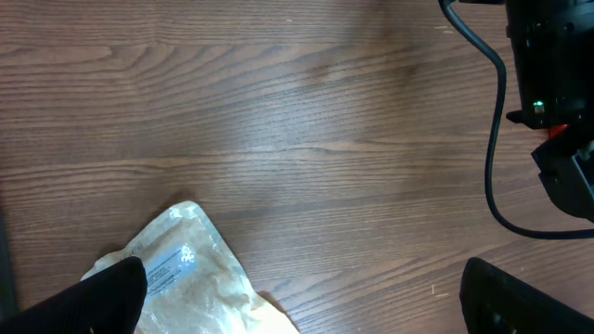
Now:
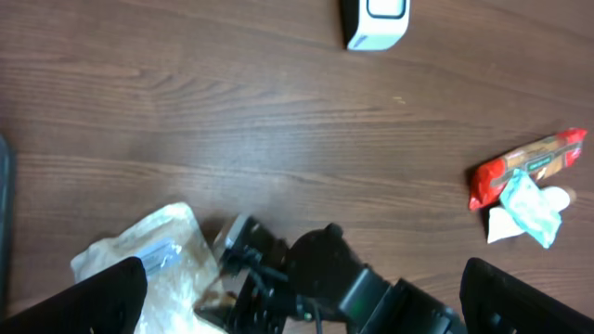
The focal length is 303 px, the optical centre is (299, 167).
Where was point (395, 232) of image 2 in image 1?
[453, 199]
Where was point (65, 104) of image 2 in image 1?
[34, 104]
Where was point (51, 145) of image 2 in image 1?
[29, 155]
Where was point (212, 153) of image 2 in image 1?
[214, 136]
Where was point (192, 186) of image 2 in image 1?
[198, 178]
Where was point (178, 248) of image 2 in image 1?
[192, 253]
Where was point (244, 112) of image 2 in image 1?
[246, 79]
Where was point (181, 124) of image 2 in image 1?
[172, 107]
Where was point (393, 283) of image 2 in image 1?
[455, 259]
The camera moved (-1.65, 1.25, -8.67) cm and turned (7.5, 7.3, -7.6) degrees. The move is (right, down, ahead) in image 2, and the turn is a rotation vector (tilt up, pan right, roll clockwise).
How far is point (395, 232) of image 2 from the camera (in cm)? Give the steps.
Match in image 1: (453, 199)
Lens distortion: small
Without the rotation = (453, 199) rotated by (-7.5, -7.3, 7.6) degrees = (403, 254)
Disparity in y = 254 − 232 = 22 px
Pixels from centre = 254 − 167 = 87 px
Depth = (focal length × move down − pixels from centre × move ahead) ÷ disparity = (303 × 1.25 − 87 × (-8.67)) ÷ 22 = (378.75 − (-754.29)) ÷ 22 = 1133.04 ÷ 22 = 51.5 cm
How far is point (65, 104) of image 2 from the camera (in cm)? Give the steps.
Match in image 1: (34, 104)
Lens distortion: small
Without the rotation = (34, 104) rotated by (-7.5, -7.3, 7.6) degrees = (-24, 99)
Disparity in x = -24 − 65 = -89 px
Pixels from centre = -24 − 299 = -323 px
Depth = (focal length × move right − pixels from centre × move ahead) ÷ disparity = (303 × (-1.65) − (-323) × (-8.67)) ÷ (-89) = (-499.95 − 2800.41) ÷ (-89) = -3300.36 ÷ (-89) = 37.1 cm
